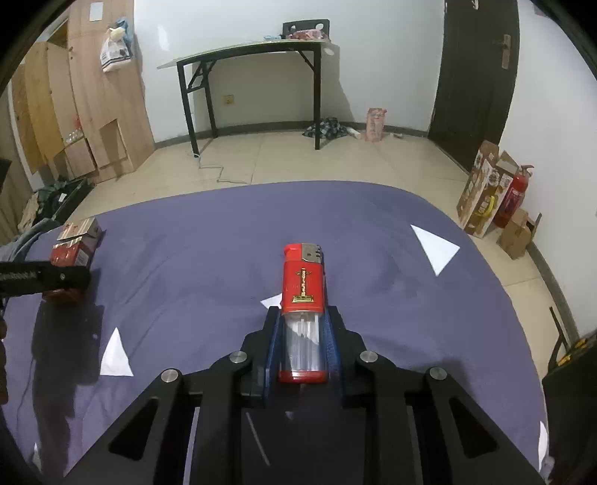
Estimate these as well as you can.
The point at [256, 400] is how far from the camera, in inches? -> 2.5 inches
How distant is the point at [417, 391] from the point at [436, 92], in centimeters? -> 236.0 centimeters
